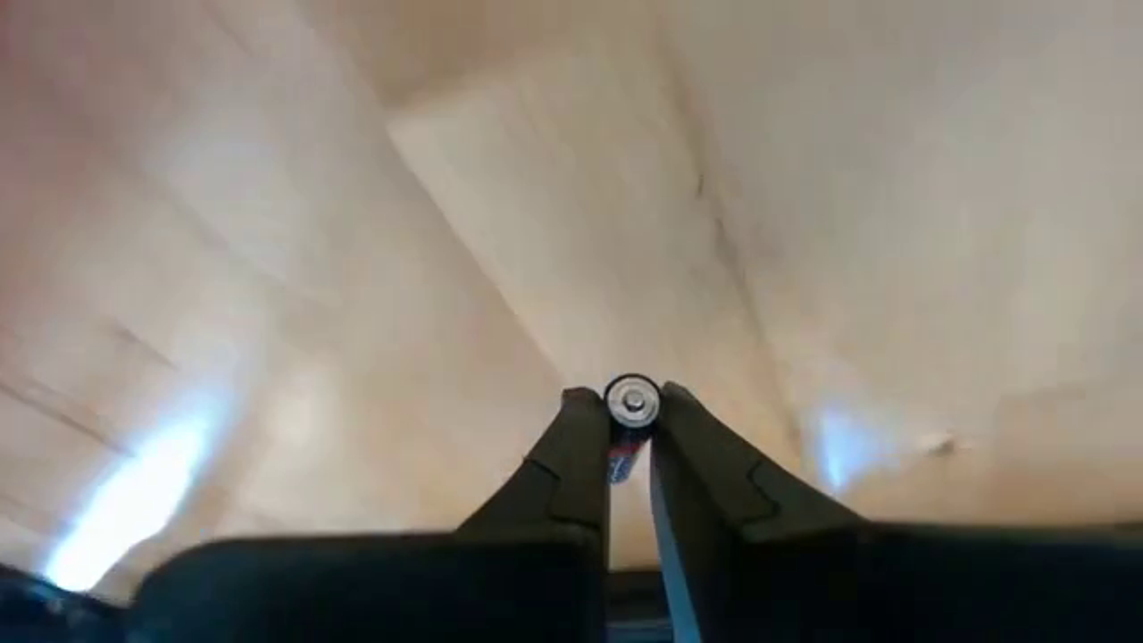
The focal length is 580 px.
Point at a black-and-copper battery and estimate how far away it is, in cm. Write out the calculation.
Pixel: (633, 392)
Edge pixels: (630, 374), (636, 459)
Span in pixels = sqrt((636 - 630)**2 + (459 - 374)**2) = 85 px
Actual span ~ 1.5 cm
Depth = focal length * actual span / span in pixels = 580 * 1.5 / 85 = 10.2 cm
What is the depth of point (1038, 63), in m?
0.080
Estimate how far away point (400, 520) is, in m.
0.206
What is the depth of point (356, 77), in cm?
8.9
